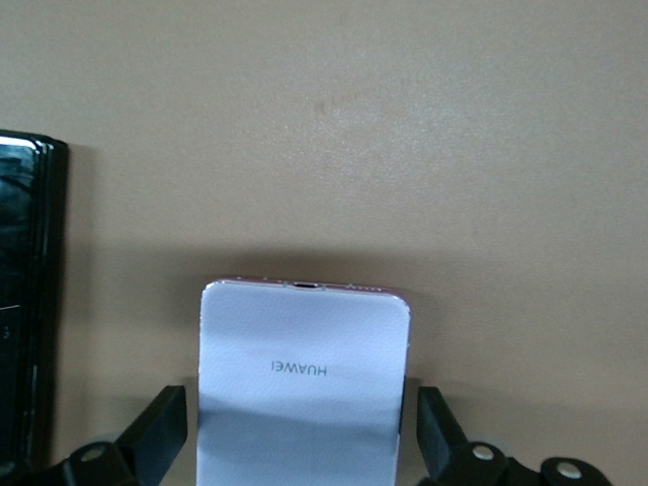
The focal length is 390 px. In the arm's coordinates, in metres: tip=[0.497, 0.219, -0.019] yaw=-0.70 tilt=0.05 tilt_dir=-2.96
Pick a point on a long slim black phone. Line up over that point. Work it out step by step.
Long slim black phone: pixel (25, 303)
Going straight down, the gripper lands at: (302, 395)
Error right in the image ≈ -0.097 m
Error up in the image ≈ 0.047 m
Image right, in the arm's axes = (cos(yaw), sin(yaw)) = (cos(-0.70), sin(-0.70)) = (0.765, -0.644)
Image up, in the arm's axes = (-sin(yaw), cos(yaw)) = (0.644, 0.765)
Move = error right × image right + error up × image up = -0.097 × (0.765, -0.644) + 0.047 × (0.644, 0.765) = (-0.044, 0.098) m
Target = tip + move = (0.497, 0.219) + (-0.044, 0.098) = (0.453, 0.317) m
Length of the move = √((-0.044)² + 0.098²) = 0.107 m
Lined up before moving (within 0.02 m)? 0.107 ≥ 0.02, so no
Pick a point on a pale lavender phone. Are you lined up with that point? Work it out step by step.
Pale lavender phone: pixel (305, 385)
Going straight down, the gripper lands at: (302, 395)
Error right in the image ≈ 0.004 m
Error up in the image ≈ 0.017 m
Image right, in the arm's axes = (cos(yaw), sin(yaw)) = (cos(-0.70), sin(-0.70)) = (0.765, -0.644)
Image up, in the arm's axes = (-sin(yaw), cos(yaw)) = (0.644, 0.765)
Move = error right × image right + error up × image up = 0.004 × (0.765, -0.644) + 0.017 × (0.644, 0.765) = (0.014, 0.010) m
Target = tip + move = (0.497, 0.219) + (0.014, 0.010) = (0.511, 0.229) m
Length of the move = √(0.014² + 0.010²) = 0.017 m
Lined up (within 0.02 m)? 0.017 < 0.02, so yes
